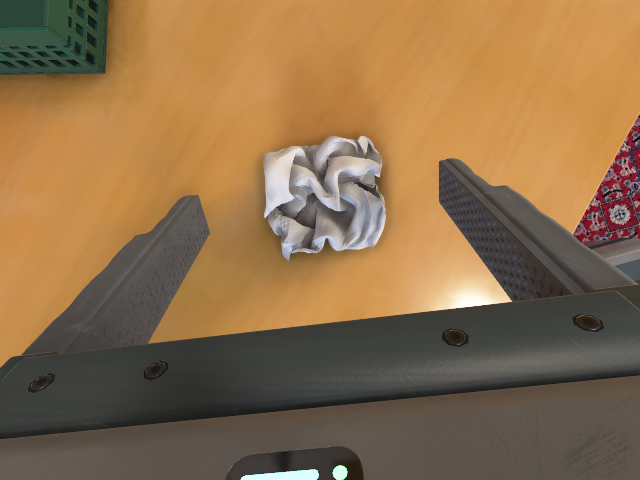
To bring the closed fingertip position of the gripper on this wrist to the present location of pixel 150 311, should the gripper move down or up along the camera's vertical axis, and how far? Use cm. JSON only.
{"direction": "down", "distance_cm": 5.0}

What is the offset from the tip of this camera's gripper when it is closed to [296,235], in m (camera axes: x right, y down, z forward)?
(-0.016, 0.020, 0.064)

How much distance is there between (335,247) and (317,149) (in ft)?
0.235

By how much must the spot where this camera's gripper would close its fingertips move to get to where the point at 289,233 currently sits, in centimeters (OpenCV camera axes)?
(-2.1, 1.8, 6.3)

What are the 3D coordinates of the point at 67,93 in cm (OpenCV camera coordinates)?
(-20.6, -11.9, 30.8)

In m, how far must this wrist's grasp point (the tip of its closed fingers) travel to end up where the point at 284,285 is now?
0.104

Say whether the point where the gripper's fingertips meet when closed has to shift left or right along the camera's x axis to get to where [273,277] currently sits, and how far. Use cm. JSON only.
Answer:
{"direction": "left", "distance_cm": 3.5}

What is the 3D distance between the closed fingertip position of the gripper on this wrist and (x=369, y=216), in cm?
7.2

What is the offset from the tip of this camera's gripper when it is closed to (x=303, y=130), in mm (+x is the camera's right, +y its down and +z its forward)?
(-12, -62, 85)

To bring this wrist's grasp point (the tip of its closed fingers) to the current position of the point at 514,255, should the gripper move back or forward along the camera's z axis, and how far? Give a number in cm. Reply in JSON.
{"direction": "back", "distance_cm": 8.6}

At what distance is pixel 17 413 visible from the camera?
70 mm

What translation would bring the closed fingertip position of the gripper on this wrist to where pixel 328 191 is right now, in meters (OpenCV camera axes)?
(0.006, -0.011, 0.061)

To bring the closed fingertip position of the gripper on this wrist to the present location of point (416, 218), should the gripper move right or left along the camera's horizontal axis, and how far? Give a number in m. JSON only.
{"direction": "right", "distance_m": 0.073}

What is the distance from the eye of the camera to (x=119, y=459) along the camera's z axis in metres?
0.058

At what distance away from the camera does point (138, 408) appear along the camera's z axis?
2.64 inches

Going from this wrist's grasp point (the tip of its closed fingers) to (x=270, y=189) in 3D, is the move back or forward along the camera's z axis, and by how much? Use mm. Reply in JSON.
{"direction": "forward", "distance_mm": 50}

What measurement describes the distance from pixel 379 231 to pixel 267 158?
9.4 centimetres

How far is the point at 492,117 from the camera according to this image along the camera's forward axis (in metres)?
0.282

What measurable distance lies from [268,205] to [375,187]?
0.263ft

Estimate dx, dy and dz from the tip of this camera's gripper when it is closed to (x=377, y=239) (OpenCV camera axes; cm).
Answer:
(4.2, 2.3, 7.0)
